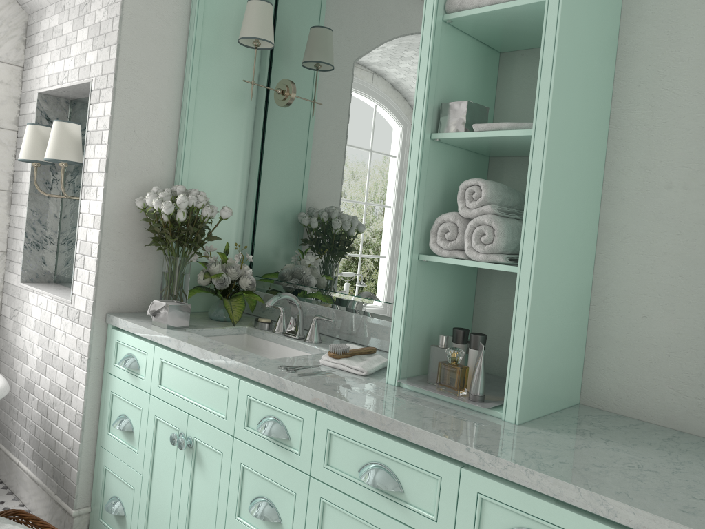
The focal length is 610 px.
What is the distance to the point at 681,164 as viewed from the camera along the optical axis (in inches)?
75.2

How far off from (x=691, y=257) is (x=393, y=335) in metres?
0.97

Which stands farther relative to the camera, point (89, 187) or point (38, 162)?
point (38, 162)

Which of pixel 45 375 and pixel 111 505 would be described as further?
pixel 45 375

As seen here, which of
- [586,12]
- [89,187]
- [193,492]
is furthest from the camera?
[89,187]

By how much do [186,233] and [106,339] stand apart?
66 centimetres

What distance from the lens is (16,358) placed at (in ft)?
11.4

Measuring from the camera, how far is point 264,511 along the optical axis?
2.03 m

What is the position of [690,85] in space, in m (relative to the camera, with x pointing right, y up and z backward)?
(1.06, 0.48, -1.90)

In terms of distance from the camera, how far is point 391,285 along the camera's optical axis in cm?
267

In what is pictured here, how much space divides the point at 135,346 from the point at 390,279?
46.0 inches

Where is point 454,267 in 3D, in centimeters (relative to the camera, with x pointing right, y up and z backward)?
(38, -11, -226)

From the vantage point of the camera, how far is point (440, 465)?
5.25 ft

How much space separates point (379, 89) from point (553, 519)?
1945 millimetres

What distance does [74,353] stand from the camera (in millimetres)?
2962

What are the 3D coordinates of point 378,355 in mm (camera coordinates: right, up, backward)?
(100, -455, -2373)

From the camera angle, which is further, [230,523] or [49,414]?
[49,414]

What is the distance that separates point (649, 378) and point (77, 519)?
2.60 meters

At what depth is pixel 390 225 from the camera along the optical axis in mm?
2691

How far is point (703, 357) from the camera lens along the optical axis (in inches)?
72.3

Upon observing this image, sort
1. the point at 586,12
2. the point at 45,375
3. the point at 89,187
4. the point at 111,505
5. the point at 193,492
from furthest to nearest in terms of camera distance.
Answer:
the point at 45,375, the point at 89,187, the point at 111,505, the point at 193,492, the point at 586,12

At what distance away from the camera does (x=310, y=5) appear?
313cm

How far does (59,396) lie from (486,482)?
7.79 ft
